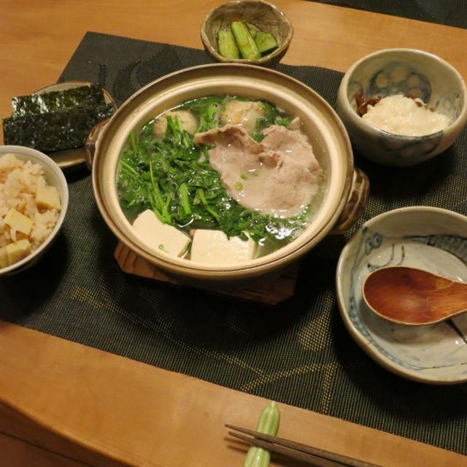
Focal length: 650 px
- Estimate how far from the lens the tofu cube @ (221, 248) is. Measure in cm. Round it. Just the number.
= 52
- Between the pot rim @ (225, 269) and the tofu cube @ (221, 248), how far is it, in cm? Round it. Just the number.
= 4
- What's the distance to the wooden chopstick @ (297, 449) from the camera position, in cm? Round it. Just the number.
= 47
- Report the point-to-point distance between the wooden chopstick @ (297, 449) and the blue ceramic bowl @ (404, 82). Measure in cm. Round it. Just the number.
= 38
